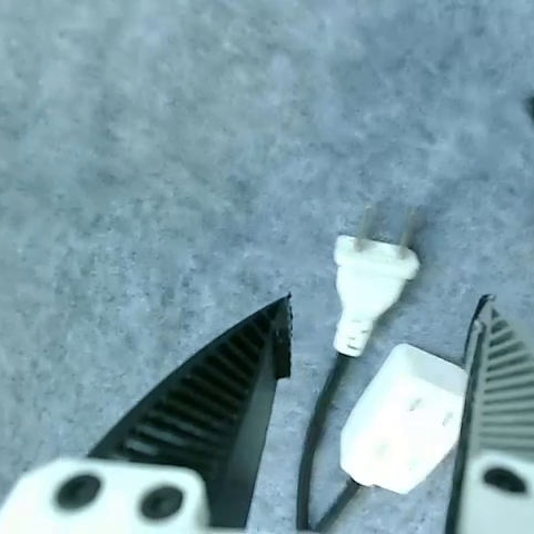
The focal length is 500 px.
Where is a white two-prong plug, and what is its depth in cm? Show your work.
Position in the image: (375, 269)
Edges: (336, 283), (405, 283)
Size in pixels = 405 - 336 = 69 px
Physical size ≈ 2.1 cm
Distance = focal length · physical size / size in pixels = 500 · 2.1 / 69 = 15.2 cm
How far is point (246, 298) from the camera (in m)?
0.160
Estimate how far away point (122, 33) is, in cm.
13.0
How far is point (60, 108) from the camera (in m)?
0.138
